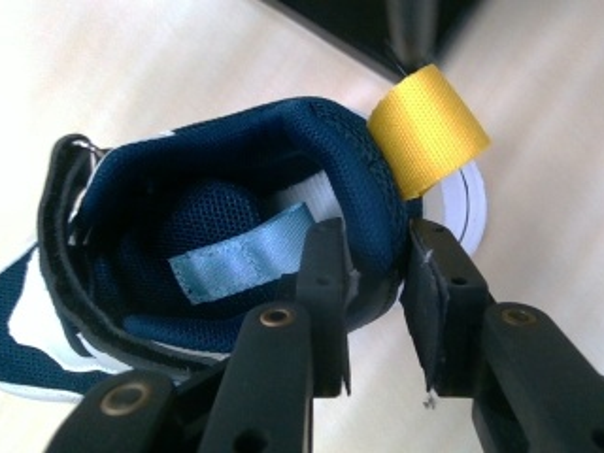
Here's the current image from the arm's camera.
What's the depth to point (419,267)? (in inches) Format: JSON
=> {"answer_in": 4}
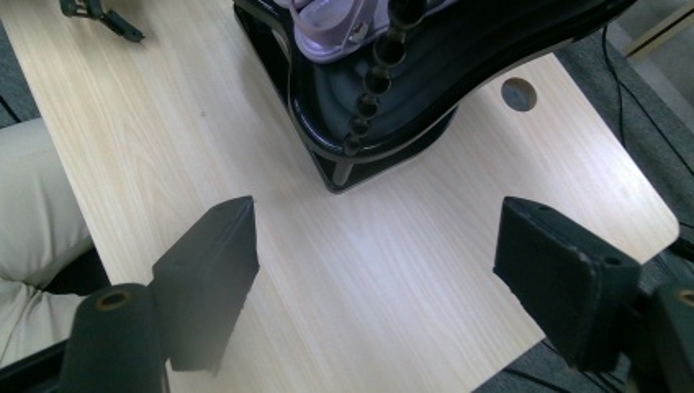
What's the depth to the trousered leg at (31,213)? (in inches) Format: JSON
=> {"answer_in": 17}
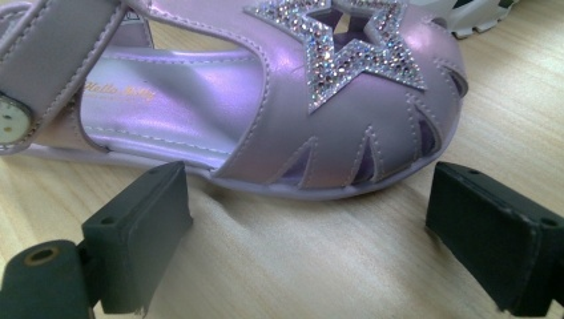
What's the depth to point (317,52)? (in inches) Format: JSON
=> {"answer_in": 3}
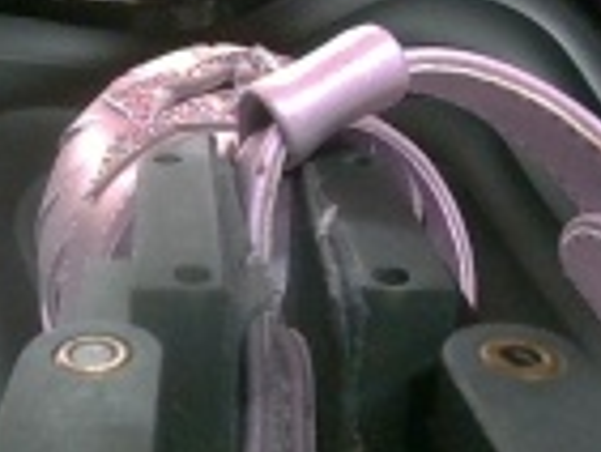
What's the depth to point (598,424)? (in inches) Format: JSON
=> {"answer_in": 3}
